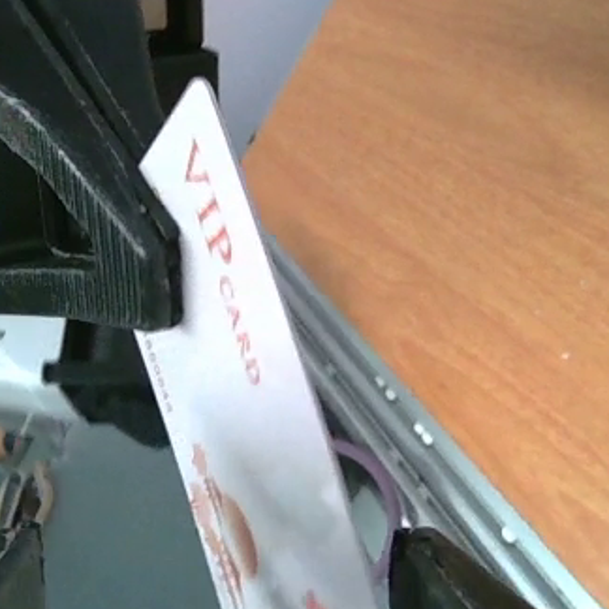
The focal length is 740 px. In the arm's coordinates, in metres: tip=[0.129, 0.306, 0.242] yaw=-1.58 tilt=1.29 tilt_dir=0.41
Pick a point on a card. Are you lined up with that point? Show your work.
Card: at (243, 418)
Spot straight below the gripper: (272, 578)
Error right in the picture ≈ 0.009 m, ignoring height (the point only appears left of the landing spot because of the viewpoint)
Error up in the picture ≈ 0.016 m
Picture right, in the arm's axes = (cos(yaw), sin(yaw)) = (cos(-1.58), sin(-1.58)) = (-0.009, -1.000)
Picture up, in the arm's axes = (-sin(yaw), cos(yaw)) = (1.000, -0.009)
Move = error right · picture right + error up · picture up = 0.009 · (-0.009, -1.000) + 0.016 · (1.000, -0.009) = (0.016, -0.009) m
Goal = tip + move = (0.129, 0.306) + (0.016, -0.009) = (0.145, 0.297) m
Length of the move = √(0.016² + (-0.009)²) = 0.018 m
Lined up (within 0.02 m)? 0.018 < 0.02, so yes
